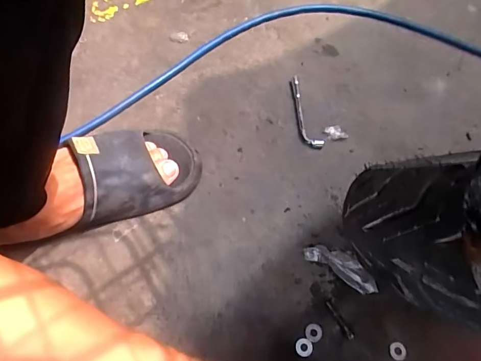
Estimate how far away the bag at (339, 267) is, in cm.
46.8
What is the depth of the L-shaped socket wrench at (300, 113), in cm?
55.7
